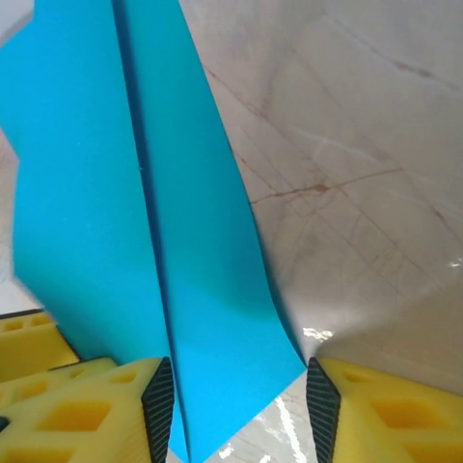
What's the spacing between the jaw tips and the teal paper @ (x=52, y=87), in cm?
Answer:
8.8
